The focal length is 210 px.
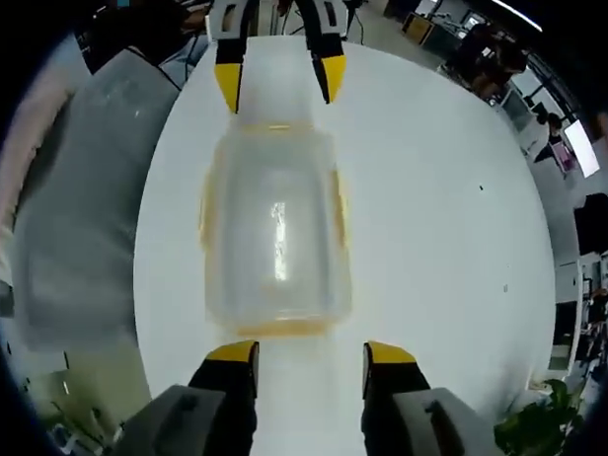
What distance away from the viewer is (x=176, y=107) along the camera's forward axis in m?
0.27

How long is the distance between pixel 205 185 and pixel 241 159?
55 millimetres

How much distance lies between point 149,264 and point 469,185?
20.87 inches

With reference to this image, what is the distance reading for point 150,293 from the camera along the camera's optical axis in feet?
0.60

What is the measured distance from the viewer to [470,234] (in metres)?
0.27

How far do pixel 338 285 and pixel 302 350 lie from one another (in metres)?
0.08

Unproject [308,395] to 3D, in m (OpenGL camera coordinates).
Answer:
(0.004, -0.183, -0.174)

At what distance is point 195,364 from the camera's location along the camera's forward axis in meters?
0.17

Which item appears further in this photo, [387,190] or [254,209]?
[387,190]

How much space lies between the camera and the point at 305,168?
254 mm

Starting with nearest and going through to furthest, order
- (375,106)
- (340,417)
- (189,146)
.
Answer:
1. (340,417)
2. (189,146)
3. (375,106)

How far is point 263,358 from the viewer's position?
0.18 m

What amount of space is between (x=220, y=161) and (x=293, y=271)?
16.7cm

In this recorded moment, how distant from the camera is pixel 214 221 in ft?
0.72

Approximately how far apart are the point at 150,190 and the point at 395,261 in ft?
1.08

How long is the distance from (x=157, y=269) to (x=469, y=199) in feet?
1.62

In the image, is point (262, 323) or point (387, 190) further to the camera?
point (387, 190)

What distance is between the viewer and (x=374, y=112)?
0.31 metres

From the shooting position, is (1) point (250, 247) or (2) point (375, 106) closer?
(1) point (250, 247)

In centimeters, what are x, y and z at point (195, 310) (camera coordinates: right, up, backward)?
(-11.7, -8.6, -18.8)

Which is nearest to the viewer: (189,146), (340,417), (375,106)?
(340,417)

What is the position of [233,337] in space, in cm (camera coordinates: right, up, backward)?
(-7.4, -11.2, -18.6)

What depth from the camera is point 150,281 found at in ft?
0.62
